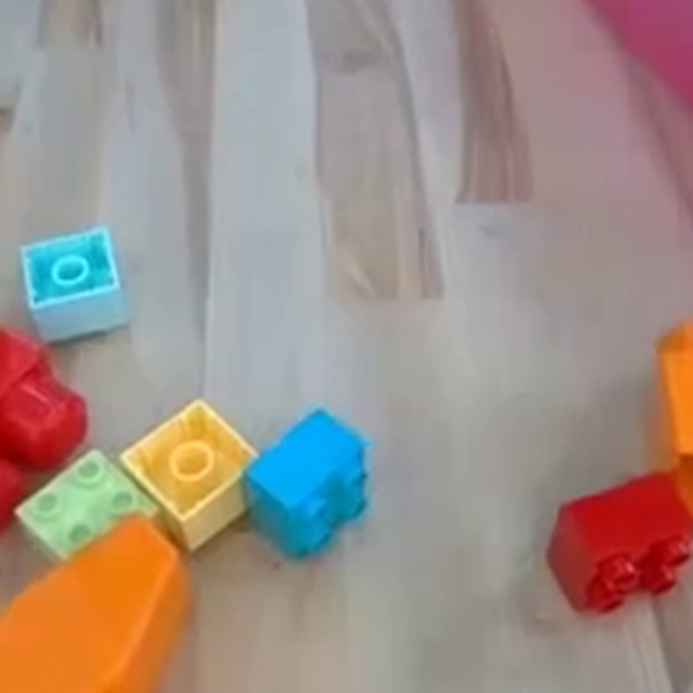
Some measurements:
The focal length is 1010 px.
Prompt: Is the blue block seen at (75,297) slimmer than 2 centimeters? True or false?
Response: false

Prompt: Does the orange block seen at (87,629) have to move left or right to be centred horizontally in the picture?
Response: right

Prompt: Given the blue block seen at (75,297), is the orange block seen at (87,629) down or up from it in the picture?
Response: down

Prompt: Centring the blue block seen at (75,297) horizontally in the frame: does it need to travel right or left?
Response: right

